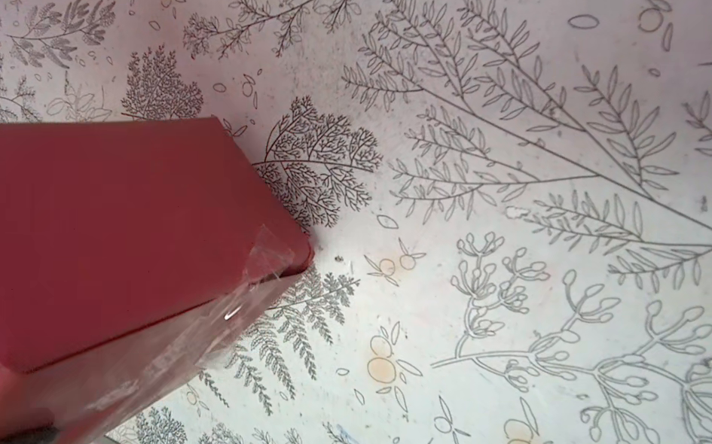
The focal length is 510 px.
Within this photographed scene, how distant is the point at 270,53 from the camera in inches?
8.59

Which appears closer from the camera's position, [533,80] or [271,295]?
[533,80]

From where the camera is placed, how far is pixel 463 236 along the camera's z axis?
0.199m

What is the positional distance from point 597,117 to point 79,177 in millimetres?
167

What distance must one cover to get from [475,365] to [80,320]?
14.5 centimetres

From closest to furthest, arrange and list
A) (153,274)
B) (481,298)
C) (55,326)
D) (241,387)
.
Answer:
1. (55,326)
2. (153,274)
3. (481,298)
4. (241,387)

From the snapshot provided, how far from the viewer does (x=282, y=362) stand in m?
0.248

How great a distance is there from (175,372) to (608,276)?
0.511ft

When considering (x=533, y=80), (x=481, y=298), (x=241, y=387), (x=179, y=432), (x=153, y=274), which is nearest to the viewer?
(x=153, y=274)

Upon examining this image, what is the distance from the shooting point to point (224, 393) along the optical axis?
270 mm

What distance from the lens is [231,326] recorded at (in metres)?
0.205

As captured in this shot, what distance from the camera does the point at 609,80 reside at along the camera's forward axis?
0.171m

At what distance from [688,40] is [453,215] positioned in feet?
0.269

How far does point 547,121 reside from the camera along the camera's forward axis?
180 millimetres

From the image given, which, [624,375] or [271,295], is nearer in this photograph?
[624,375]

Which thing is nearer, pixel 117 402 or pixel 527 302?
pixel 117 402

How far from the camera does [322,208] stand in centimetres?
22.2

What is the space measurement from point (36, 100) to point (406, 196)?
9.93 inches

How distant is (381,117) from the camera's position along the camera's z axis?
203mm

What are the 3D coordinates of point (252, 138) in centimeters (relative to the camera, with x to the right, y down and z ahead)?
(-4.9, -3.7, 23.1)

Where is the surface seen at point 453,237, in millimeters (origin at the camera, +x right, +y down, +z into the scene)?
(34, 5, 200)

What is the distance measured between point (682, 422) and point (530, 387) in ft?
0.141

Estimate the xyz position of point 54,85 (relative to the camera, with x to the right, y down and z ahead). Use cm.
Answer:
(-18.8, -8.0, 28.6)
